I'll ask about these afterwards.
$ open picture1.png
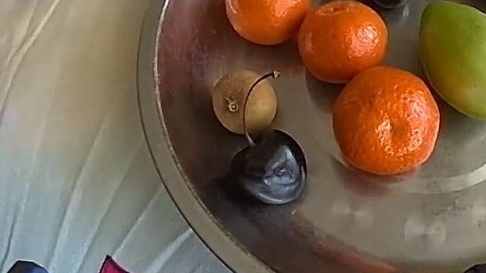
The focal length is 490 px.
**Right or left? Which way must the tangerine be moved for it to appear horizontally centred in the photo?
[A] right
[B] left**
[B] left

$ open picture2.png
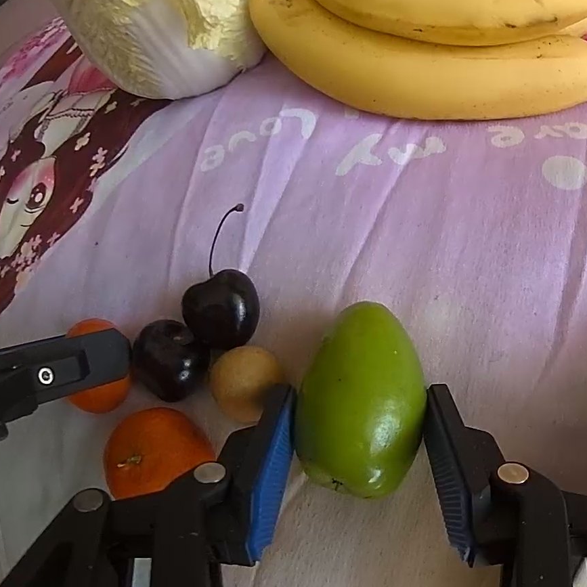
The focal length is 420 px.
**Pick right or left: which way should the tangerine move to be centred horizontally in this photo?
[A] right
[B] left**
[A] right

